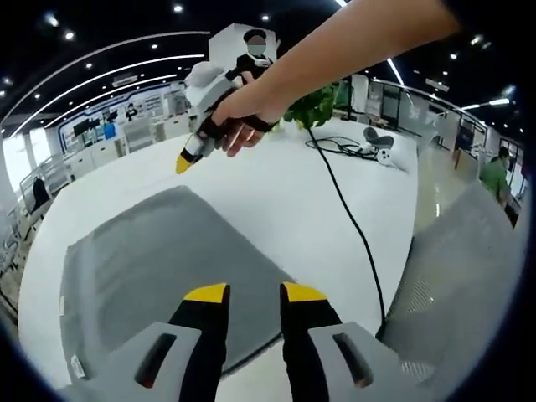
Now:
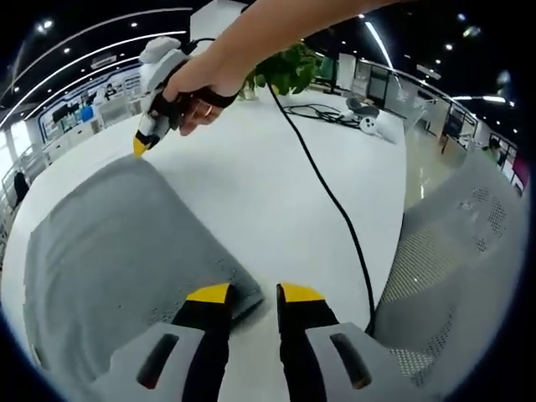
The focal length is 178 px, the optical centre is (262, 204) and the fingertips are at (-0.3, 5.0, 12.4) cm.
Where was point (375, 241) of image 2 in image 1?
[387, 263]
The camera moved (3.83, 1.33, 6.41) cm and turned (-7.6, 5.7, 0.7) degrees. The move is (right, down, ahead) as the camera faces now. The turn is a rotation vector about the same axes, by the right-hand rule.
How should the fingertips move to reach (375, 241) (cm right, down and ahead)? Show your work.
In image 1: (387, 263)
Lens distortion: too large to triangulate
Depth by eye ~ 17.1 cm
Right of the camera ~ 12.9 cm
Down from the camera ~ 4.3 cm
Offset = (right, down, depth) - fingertips = (12.9, 4.3, 17.1) - (-0.3, 5.0, 12.4) = (13.2, -0.7, 4.7) cm
Would closing now pinch that exact spot? no
